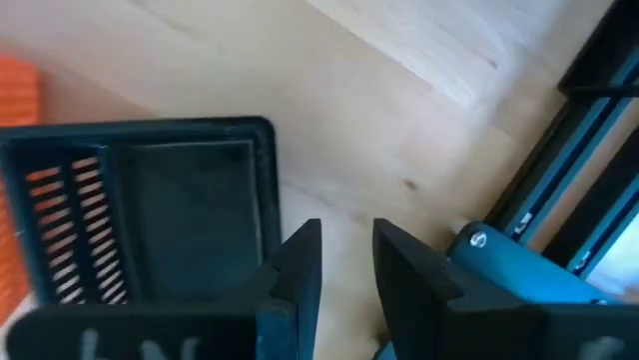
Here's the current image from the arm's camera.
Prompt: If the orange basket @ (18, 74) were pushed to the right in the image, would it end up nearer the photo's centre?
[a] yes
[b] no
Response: a

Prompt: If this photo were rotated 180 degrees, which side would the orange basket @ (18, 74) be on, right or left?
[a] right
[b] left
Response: a

